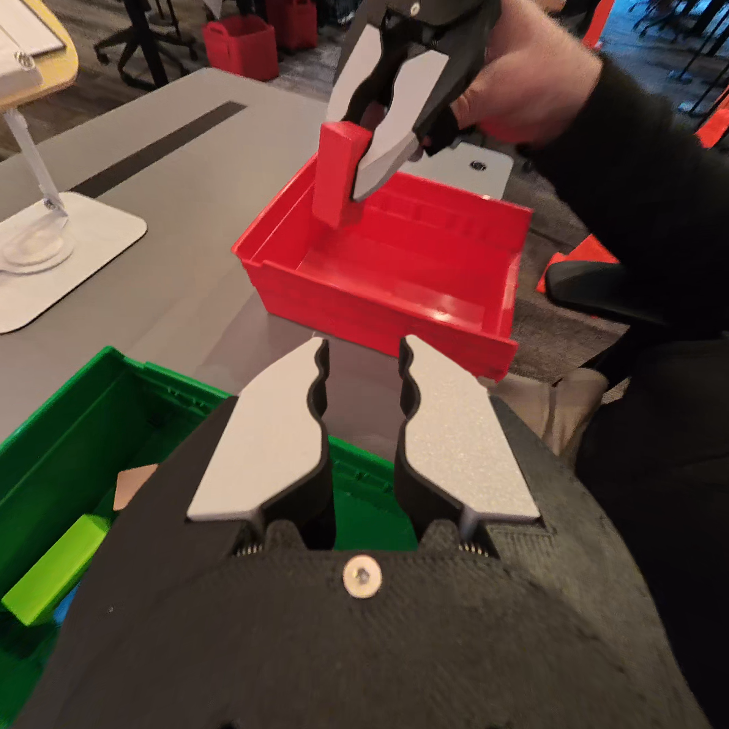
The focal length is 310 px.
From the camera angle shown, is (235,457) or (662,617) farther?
(662,617)

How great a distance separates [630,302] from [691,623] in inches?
11.64

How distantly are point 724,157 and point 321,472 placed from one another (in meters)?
0.41

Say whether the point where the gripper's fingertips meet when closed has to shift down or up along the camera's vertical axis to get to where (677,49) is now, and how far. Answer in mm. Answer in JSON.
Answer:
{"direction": "up", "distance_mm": 3776}

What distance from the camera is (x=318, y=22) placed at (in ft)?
10.06

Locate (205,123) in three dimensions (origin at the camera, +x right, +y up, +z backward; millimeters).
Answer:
(-313, 476, -603)

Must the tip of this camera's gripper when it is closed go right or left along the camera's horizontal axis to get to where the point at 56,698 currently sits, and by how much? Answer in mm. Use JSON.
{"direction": "left", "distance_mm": 41}

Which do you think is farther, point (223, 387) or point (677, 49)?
point (677, 49)

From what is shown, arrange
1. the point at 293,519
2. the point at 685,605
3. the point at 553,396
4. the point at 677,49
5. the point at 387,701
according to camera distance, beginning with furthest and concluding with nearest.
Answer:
the point at 677,49 → the point at 553,396 → the point at 685,605 → the point at 293,519 → the point at 387,701

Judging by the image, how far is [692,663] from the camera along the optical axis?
0.19m

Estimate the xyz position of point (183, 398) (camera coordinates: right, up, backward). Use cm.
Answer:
(-14.8, -2.8, -25.0)

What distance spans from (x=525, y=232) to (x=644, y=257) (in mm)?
125

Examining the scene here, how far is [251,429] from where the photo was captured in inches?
3.17

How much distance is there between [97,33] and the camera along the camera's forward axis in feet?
8.18

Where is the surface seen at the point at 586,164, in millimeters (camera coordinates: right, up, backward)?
(185, 167, -255)

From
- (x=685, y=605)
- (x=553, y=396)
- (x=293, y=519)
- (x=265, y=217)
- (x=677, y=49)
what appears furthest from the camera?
(x=677, y=49)

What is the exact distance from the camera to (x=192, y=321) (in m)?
0.37

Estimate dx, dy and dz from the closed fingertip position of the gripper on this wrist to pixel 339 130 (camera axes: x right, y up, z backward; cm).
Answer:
(-1.7, 14.3, -5.7)

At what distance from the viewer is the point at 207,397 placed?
230mm

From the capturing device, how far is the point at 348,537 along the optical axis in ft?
0.88

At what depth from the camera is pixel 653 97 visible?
23.1 cm

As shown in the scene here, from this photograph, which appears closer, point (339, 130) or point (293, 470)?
point (293, 470)

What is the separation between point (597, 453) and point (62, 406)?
1.444 ft

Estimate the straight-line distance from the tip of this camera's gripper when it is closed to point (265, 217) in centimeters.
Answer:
25.8

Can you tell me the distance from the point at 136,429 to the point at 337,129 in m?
0.29

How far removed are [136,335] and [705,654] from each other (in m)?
0.54

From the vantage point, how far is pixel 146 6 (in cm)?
198.2
